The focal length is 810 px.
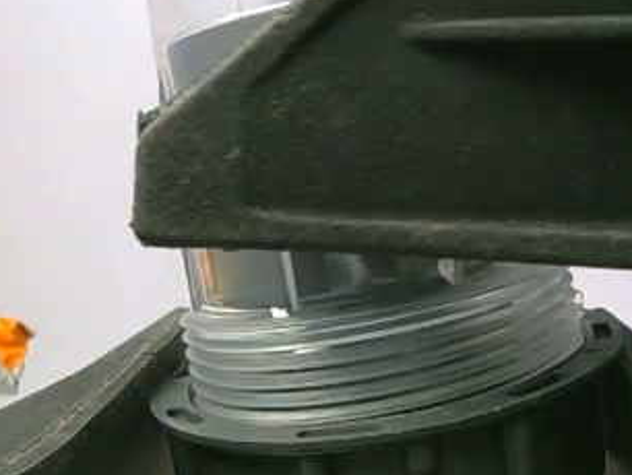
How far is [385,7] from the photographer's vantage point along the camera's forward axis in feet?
0.278

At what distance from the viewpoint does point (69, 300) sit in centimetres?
76.5

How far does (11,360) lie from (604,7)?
1.678 feet

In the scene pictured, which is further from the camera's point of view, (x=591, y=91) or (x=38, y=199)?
(x=38, y=199)

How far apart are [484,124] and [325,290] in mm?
30

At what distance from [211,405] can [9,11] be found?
682 millimetres

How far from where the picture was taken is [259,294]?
0.103 meters

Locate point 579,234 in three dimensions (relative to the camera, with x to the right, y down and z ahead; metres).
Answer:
(0.026, 0.000, 0.077)

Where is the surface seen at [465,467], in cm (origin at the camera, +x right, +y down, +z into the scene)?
(1.8, 2.7, 9.5)

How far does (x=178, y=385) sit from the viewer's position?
12.8 centimetres

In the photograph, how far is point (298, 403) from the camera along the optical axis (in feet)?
0.323

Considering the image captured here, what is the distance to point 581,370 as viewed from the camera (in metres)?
0.104

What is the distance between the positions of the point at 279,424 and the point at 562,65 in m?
0.053

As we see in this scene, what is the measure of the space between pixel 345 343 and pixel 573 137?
0.119ft

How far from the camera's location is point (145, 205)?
0.091 meters

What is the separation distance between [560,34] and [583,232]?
0.065 feet

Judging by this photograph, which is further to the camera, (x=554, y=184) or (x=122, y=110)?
(x=122, y=110)

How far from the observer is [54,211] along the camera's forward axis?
0.750 meters

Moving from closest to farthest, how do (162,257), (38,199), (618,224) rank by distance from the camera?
(618,224)
(38,199)
(162,257)

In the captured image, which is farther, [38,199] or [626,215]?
[38,199]

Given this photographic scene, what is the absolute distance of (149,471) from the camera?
0.125m

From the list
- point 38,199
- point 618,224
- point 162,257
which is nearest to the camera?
point 618,224

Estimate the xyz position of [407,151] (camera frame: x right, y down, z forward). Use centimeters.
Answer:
(1.0, -0.9, 8.5)
